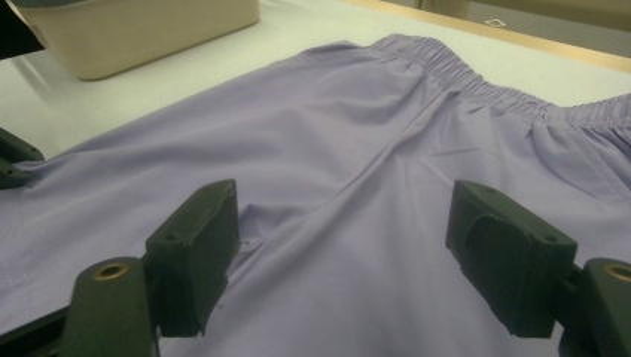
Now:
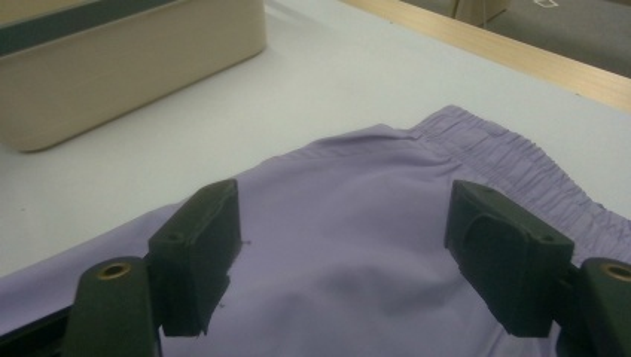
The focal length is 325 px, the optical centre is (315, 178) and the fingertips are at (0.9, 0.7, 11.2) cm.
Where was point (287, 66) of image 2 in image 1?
[277, 30]
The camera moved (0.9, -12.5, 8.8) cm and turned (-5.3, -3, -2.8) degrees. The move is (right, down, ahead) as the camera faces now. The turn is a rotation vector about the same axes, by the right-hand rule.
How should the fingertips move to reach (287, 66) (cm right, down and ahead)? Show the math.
Same point in image 1: (277, 30)
Lens distortion: small
Without the rotation = (277, 30) rotated by (5.3, 3, 2.8) degrees = (301, -9)
Shift in y = -9 - 66 = -75 px
Pixels from centre = -9 - 178 = -187 px
Depth = (focal length × move down - pixels from centre × move ahead) / shift = (325 × (-12.5) - (-187) × 8.8) / (-75) = (-4062.5 - (-1645.6)) / (-75) = -2416.9 / (-75) = 32.2 cm
Right of the camera ≈ -2.7 cm
Down from the camera ≈ -11.2 cm
From the fingertips = (right, down, depth) - fingertips = (-2.7, -11.2, 32.2) - (0.9, 0.7, 11.2) = (-3.6, -11.9, 21.0) cm
Would closing now pinch that exact spot? no
